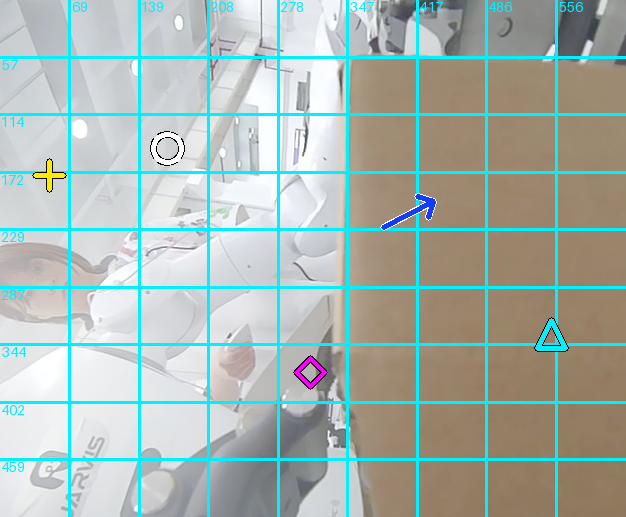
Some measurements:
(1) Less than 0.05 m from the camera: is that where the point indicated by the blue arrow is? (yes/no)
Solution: no
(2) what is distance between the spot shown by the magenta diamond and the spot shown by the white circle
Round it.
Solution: about 7.1 m
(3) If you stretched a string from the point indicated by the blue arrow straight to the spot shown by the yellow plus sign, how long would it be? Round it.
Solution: about 6.2 m
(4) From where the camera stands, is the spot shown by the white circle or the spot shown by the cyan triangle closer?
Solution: the spot shown by the cyan triangle
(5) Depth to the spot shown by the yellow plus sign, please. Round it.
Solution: about 5.2 m
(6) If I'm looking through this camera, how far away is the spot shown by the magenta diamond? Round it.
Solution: about 0.1 m
